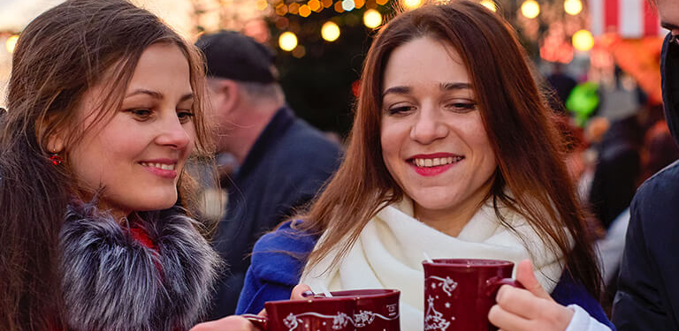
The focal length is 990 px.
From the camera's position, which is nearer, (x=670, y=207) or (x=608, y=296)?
(x=670, y=207)

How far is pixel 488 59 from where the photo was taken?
2.60 meters

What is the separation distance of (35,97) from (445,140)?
0.99 m

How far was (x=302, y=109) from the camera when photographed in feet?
61.1

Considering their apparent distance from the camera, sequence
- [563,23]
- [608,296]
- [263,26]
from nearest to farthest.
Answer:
1. [608,296]
2. [263,26]
3. [563,23]

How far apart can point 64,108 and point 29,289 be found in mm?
422

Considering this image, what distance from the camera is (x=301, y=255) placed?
2.62m

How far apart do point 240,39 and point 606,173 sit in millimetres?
3398

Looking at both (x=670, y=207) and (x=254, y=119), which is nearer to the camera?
(x=670, y=207)

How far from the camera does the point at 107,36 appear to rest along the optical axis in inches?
87.6

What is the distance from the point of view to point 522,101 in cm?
262

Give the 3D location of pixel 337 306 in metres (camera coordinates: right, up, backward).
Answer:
(0.00, -0.26, -1.82)

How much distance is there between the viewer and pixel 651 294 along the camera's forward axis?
8.32 ft

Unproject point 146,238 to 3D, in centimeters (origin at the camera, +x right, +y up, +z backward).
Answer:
(-46, -18, -242)

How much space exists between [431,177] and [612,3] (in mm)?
5286

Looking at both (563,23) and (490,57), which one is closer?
(490,57)

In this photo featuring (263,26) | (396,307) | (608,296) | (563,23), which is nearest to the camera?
(396,307)

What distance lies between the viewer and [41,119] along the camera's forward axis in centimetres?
220

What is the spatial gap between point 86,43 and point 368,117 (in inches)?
33.2

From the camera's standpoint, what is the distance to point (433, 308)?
6.02 feet

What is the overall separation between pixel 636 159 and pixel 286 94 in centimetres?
1112

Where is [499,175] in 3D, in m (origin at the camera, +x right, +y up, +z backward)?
(0.44, -0.03, -2.70)

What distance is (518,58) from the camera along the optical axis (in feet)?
8.71
